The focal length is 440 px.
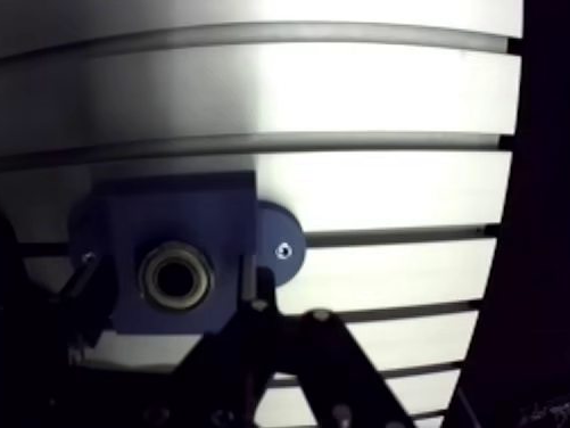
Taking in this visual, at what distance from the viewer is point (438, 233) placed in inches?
8.93

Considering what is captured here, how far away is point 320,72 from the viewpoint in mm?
184

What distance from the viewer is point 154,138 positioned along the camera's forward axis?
19.0cm

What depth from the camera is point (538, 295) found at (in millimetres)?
1460

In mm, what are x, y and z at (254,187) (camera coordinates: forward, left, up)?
(180, 13, 11)

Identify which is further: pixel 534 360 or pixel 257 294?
pixel 534 360

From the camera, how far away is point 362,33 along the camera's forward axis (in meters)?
0.184

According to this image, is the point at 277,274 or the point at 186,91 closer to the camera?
the point at 186,91

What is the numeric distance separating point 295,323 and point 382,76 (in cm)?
11.8

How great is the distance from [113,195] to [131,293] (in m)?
0.048

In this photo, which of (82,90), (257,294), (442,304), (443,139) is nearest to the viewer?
(257,294)

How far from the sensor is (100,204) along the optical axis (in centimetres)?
17.6

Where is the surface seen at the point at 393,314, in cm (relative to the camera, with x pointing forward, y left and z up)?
(24.5, -6.4, -5.8)

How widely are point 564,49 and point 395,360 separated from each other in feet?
4.285

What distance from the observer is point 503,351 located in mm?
1552

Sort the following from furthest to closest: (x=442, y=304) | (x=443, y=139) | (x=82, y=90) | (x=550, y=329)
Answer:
(x=550, y=329), (x=442, y=304), (x=443, y=139), (x=82, y=90)

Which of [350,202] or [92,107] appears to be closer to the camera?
[92,107]

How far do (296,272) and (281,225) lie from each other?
0.084 feet

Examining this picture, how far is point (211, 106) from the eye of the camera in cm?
18.6

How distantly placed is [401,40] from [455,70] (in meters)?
0.029

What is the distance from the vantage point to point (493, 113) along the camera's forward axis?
0.196 metres

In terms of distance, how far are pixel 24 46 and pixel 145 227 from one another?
0.105 metres

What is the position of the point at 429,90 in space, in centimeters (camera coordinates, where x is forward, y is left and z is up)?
(19.0, -6.8, 5.7)
